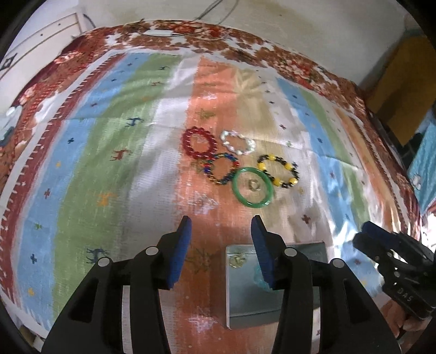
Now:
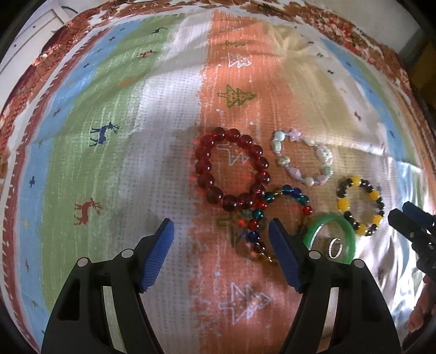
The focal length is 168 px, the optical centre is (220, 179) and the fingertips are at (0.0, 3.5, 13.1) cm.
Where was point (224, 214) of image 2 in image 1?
[194, 160]
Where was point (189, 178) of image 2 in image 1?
[179, 145]
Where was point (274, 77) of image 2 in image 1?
[228, 105]
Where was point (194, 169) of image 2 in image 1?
[182, 142]
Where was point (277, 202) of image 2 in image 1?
[220, 159]
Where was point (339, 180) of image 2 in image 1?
[260, 155]
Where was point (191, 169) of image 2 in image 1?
[180, 142]
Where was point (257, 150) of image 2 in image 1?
[212, 137]
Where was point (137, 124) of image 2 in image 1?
[154, 120]
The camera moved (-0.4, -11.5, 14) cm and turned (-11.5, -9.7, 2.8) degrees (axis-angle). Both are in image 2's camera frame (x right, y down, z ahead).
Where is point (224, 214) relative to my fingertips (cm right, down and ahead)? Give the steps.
Same point in image 1: (194, 160)
Lens distortion: small
Corrected for the turn = (194, 160) rotated by (11.5, 9.7, -2.8) degrees = (220, 126)
Disparity in y = 126 - 214 = -88 px
Pixels from centre = 126 - 179 = -53 px
Depth = (focal length * move down - pixels from centre * move ahead) / disparity = (168 * (-11.5) - (-53) * 14) / (-88) = (-1932 - (-742)) / (-88) = -1190 / (-88) = 13.5 cm
Right of the camera = (x - centre x) * depth / focal length = (224 - 220) * 13.5 / 168 = 0.3 cm
Down from the camera = (y - centre y) * depth / focal length = (214 - 179) * 13.5 / 168 = 2.8 cm
From the fingertips = (right, down, depth) - fingertips = (0.3, 2.8, 13.5) - (0.0, 3.5, 13.1) = (0.3, -0.7, 0.4) cm
Is that point where the fingertips would close? maybe
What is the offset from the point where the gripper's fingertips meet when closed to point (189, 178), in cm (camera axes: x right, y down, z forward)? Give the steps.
Same point in image 1: (179, 145)
Lens distortion: small
Corrected for the turn = (179, 145) rotated by (11.5, 9.7, -2.8) degrees = (204, 111)
Disparity in y = 111 - 178 = -67 px
Pixels from centre = 111 - 179 = -68 px
Depth = (focal length * move down - pixels from centre * move ahead) / disparity = (168 * (-11.5) - (-68) * 14) / (-67) = (-1932 - (-952)) / (-67) = -980 / (-67) = 14.6 cm
Right of the camera = (x - centre x) * depth / focal length = (189 - 220) * 14.6 / 168 = -2.7 cm
Down from the camera = (y - centre y) * depth / focal length = (178 - 179) * 14.6 / 168 = -0.1 cm
From the fingertips = (right, down, depth) - fingertips = (-2.7, -0.1, 14.6) - (0.0, 3.5, 13.1) = (-2.7, -3.6, 1.5) cm
Is that point where the fingertips would close? no
